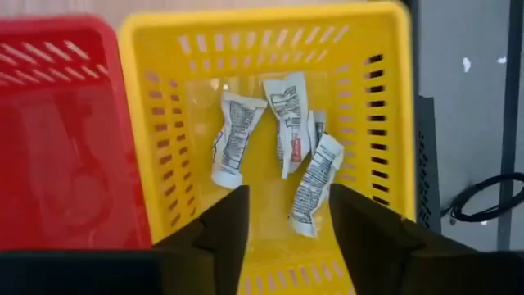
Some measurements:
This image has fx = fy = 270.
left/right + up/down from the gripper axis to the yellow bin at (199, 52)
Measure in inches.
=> To center the yellow bin at (199, 52) on the tool axis, the gripper moves 1.6 in to the left and 2.2 in up.
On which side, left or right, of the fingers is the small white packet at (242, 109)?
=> Left.
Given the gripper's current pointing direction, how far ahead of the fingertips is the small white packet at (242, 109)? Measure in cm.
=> Approx. 5.3 cm.
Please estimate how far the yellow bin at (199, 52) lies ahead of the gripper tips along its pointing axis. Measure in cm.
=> 3.3 cm from the fingertips.
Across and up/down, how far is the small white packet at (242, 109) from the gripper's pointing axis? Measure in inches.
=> It's 0.9 in to the left and 0.9 in up.
